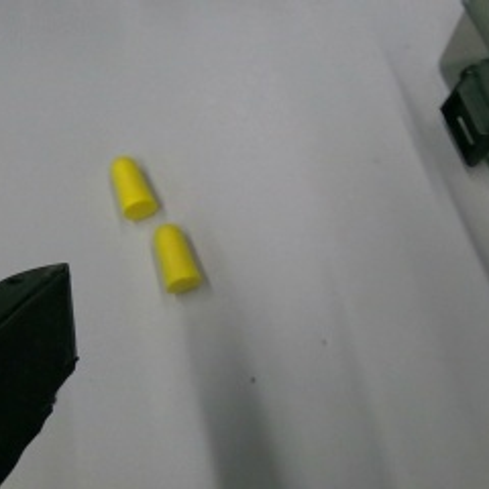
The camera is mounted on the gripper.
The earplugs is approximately 12 millimeters in width.
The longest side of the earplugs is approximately 25 millimeters.
